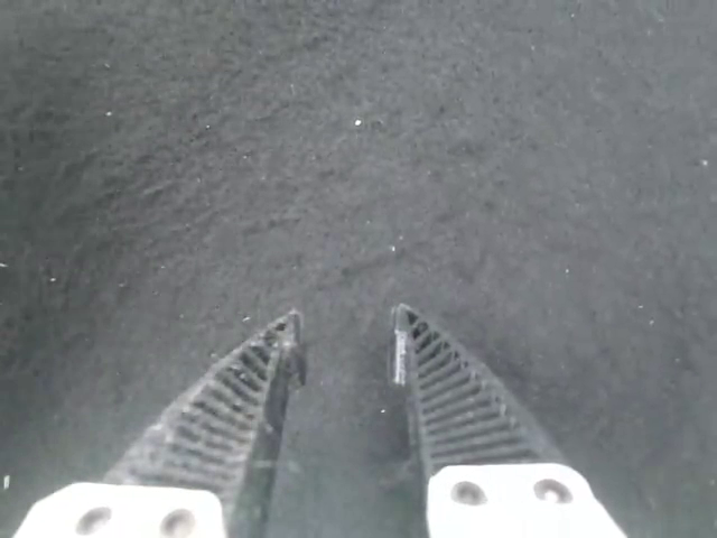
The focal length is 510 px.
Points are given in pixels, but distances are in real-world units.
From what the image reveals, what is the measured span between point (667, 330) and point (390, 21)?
0.141 m

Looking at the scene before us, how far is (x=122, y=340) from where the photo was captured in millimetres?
152

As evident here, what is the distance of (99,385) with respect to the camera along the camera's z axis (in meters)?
0.149

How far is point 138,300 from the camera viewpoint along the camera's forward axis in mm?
155

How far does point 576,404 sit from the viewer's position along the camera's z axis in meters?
0.158

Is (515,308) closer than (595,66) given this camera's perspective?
Yes

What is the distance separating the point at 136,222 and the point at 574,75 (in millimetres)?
159

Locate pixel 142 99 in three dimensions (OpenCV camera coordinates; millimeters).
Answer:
(-69, -54, 169)

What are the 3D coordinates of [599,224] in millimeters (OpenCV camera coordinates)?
(83, -13, 172)

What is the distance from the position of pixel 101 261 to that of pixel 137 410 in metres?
0.046

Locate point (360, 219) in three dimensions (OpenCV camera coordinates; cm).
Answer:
(0.3, -1.4, 16.6)

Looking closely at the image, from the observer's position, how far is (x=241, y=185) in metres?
0.165

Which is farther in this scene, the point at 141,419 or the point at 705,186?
the point at 705,186

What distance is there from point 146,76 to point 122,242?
57mm

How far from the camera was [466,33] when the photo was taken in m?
0.184

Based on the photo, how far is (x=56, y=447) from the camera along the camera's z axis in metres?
0.145

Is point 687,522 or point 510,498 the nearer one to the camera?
point 510,498

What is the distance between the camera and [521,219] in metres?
0.170

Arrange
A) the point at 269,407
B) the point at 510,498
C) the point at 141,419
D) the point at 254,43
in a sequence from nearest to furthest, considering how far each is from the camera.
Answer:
the point at 510,498
the point at 269,407
the point at 141,419
the point at 254,43

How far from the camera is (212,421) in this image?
0.300ft

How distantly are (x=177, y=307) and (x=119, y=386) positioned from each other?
0.090 feet

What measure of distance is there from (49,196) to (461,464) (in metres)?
0.145

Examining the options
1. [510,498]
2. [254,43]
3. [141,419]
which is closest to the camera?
[510,498]
